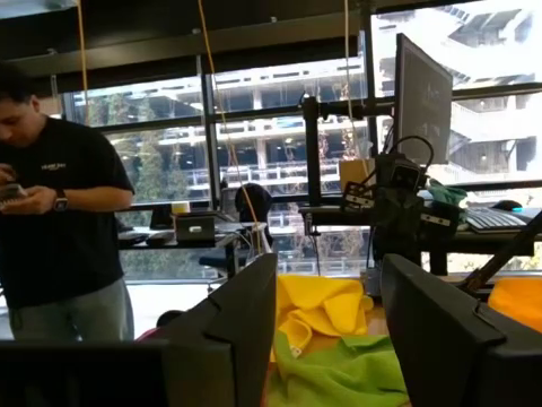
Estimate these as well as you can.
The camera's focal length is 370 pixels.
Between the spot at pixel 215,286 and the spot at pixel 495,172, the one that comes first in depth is the spot at pixel 495,172.
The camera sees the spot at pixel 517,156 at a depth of 2.89m.
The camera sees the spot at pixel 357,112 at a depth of 1.47m.
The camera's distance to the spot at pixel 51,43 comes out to 3.72m.
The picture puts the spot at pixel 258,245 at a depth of 3.04m.
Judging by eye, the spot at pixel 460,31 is 2.89m from the camera.
